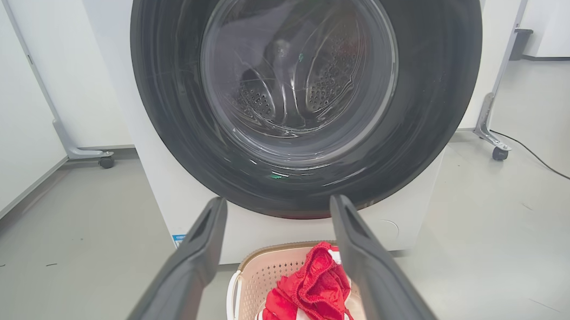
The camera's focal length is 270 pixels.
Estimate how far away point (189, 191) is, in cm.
52.9
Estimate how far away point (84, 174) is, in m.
1.092
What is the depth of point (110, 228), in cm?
79.5
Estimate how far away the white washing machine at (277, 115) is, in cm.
41.4
